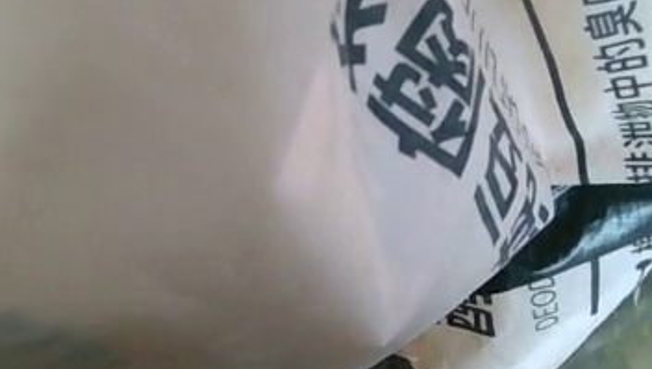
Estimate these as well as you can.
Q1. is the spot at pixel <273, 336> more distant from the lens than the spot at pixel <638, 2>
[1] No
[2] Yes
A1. 1

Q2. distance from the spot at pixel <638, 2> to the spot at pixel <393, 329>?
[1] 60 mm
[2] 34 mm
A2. 1

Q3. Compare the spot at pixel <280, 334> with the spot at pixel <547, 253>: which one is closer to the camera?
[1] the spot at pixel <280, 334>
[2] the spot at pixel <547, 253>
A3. 1

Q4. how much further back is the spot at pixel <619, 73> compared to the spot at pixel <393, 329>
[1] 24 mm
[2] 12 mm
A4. 1

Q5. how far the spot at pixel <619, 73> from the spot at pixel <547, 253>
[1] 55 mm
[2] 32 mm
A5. 2

